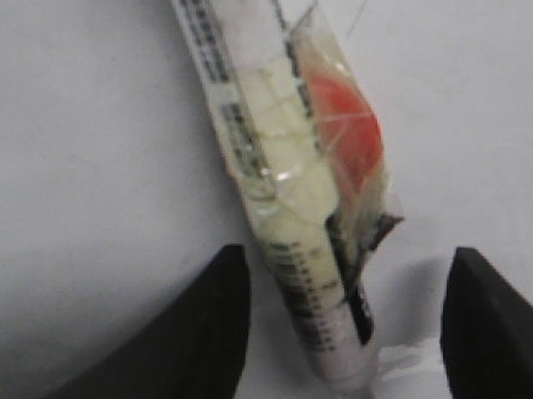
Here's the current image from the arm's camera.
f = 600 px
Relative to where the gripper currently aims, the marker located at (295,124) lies 0.8 centimetres to the left and 3.8 centimetres up.
